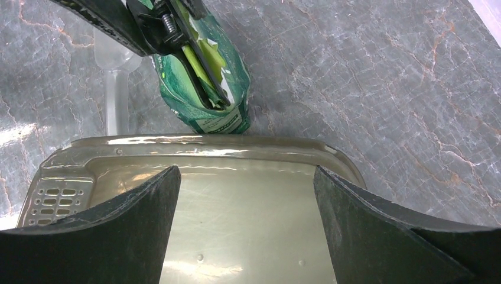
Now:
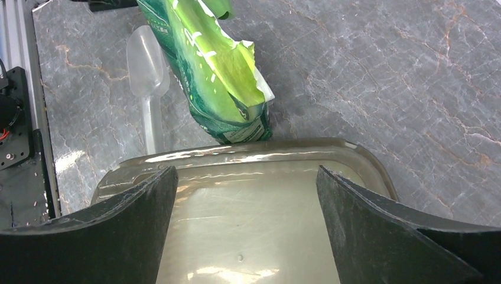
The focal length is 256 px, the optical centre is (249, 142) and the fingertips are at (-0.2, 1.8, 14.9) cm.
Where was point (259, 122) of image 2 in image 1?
[237, 112]
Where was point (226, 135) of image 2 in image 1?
[199, 122]
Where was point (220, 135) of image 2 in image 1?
[192, 122]
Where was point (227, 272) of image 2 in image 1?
[184, 272]
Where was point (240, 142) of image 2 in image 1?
[214, 133]
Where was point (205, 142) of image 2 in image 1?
[175, 128]
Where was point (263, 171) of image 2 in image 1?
[235, 167]
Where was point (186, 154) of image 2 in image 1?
[151, 139]
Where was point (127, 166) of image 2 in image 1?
[80, 146]
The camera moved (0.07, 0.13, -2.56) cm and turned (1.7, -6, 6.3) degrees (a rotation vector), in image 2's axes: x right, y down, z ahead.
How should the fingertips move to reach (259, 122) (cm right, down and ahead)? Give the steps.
Match in image 1: (237, 112)
Lens distortion: small
With the camera's turn undone = (237, 112) rotated by (-1.7, 6, -6.3) degrees = (261, 120)
Parallax in x = 261 − 259 = 2 px, too small to triangulate
Depth ≈ 30.4 cm
Right of the camera = (x − centre x) × depth ÷ focal length = (259 − 249) × 30.4 ÷ 256 = 1.2 cm
Down from the camera = (y − centre y) × depth ÷ focal length = (122 − 142) × 30.4 ÷ 256 = -2.4 cm
Offset = (right, down, depth) − fingertips = (1.2, -2.4, 30.4) − (-0.2, 1.8, 14.9) = (1.4, -4.2, 15.5) cm
Between the fingers? no
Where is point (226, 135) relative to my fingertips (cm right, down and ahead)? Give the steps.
Match in image 1: (199, 122)
Lens distortion: small
With the camera's turn undone = (199, 122) rotated by (-1.7, 6, -6.3) degrees = (225, 134)
Parallax in x = 225 − 226 = -1 px, too small to triangulate
Depth ≈ 27.9 cm
Right of the camera = (x − centre x) × depth ÷ focal length = (226 − 249) × 27.9 ÷ 256 = -2.5 cm
Down from the camera = (y − centre y) × depth ÷ focal length = (135 − 142) × 27.9 ÷ 256 = -0.8 cm
Offset = (right, down, depth) − fingertips = (-2.5, -0.8, 27.9) − (-0.2, 1.8, 14.9) = (-2.3, -2.6, 13.0) cm
Between the fingers? no
